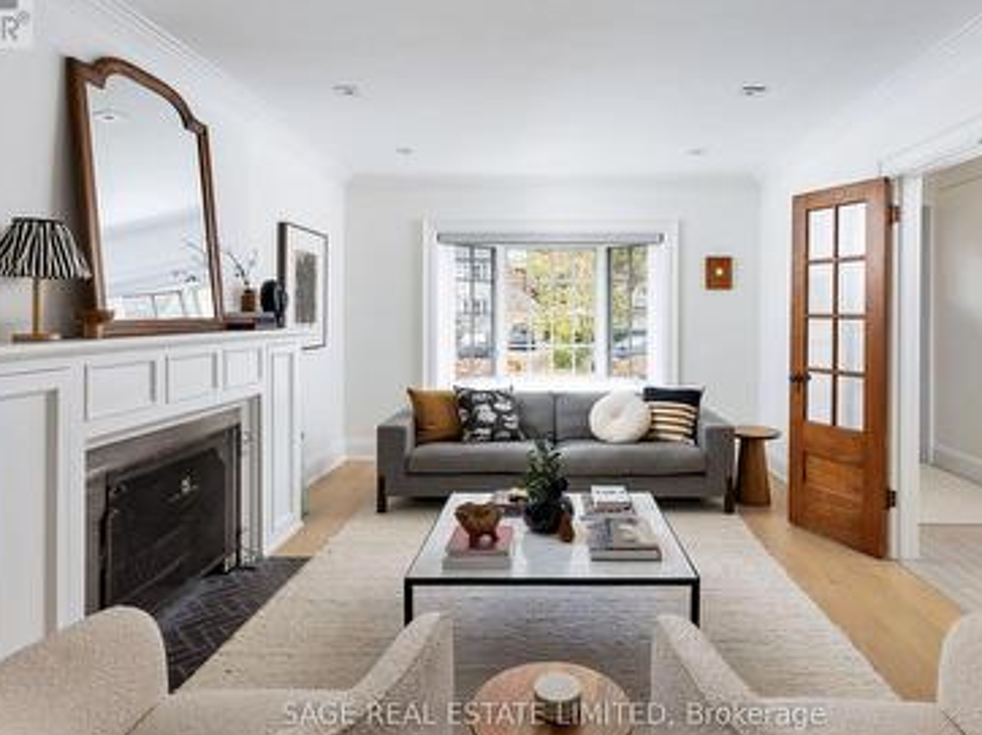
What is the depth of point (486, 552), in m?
2.525
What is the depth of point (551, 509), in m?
2.838
